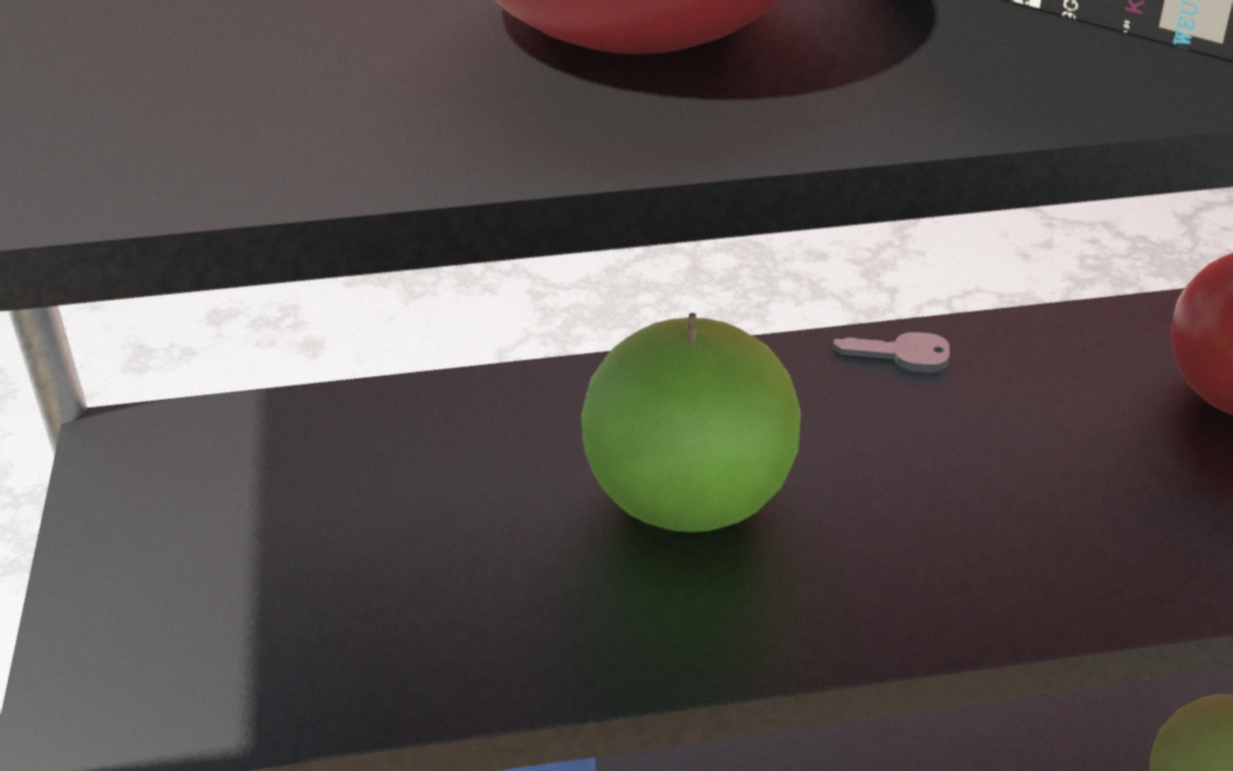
The key at (902,350) is at a depth of 1.8 ft.
The camera is separated from the point at (300,180) by 1.1 ft.
The point at (512,449) has a depth from the camera of 1.7 ft.
